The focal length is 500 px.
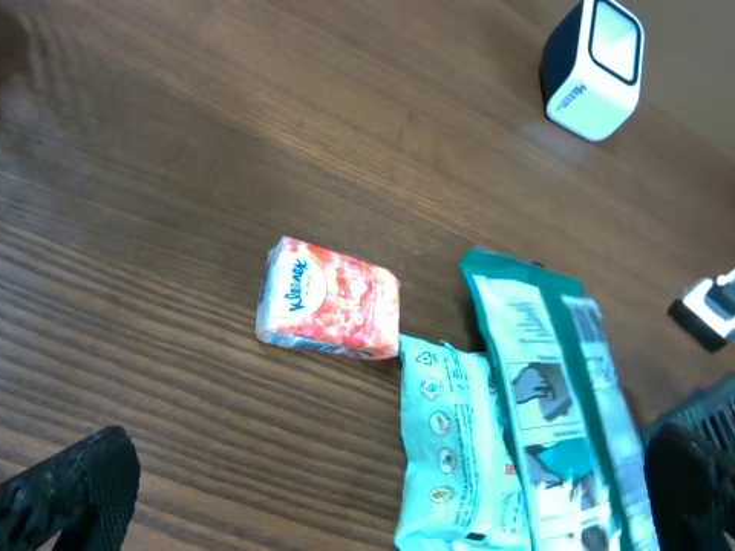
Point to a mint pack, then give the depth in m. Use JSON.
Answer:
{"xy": [449, 444], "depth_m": 0.250}

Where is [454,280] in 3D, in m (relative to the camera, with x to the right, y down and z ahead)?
(0.061, 0.004, 0.347)

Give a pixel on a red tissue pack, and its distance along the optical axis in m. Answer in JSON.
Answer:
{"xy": [329, 299], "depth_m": 0.257}

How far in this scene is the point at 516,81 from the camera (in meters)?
0.510

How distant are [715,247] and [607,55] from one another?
0.267 m

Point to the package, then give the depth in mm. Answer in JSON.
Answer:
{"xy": [562, 400], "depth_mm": 279}

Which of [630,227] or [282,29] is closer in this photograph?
[282,29]

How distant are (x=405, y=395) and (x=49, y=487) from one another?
209 mm

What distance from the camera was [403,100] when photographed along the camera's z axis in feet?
1.342

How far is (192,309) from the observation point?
25.6 centimetres

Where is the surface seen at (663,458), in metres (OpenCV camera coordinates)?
(0.053, 0.032, 0.085)

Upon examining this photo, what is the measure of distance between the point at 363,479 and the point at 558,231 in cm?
28.1

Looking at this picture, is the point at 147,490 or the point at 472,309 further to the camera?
the point at 472,309

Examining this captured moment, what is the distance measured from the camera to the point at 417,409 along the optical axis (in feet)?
0.858

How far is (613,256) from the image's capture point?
0.452 meters

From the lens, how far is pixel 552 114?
503 millimetres

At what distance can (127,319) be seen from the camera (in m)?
0.241

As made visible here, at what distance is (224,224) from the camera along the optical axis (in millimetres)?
285

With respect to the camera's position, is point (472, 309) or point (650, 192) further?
point (650, 192)

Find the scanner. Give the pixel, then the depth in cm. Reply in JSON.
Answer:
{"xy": [594, 65], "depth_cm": 46.8}

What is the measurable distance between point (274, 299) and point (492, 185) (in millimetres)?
240
